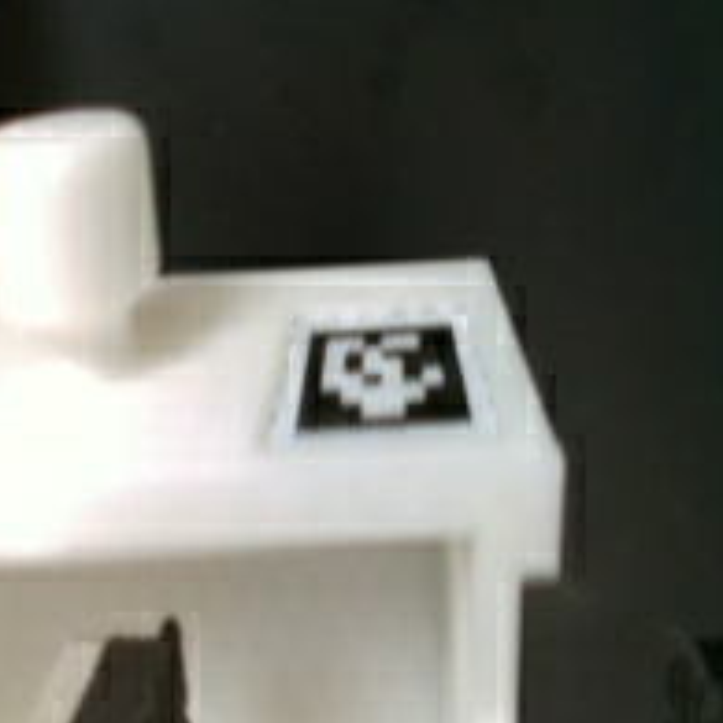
point (176, 228) distance from viewpoint: 14.8 cm
point (150, 239) camera depth: 7.5 cm
measured depth of point (643, 595): 16.8 cm
the tray located at (298, 517) depth: 6.0 cm
depth separation point (150, 257) to point (302, 695): 3.7 cm
closer one (point (695, 684), point (717, 368)): Point (695, 684)
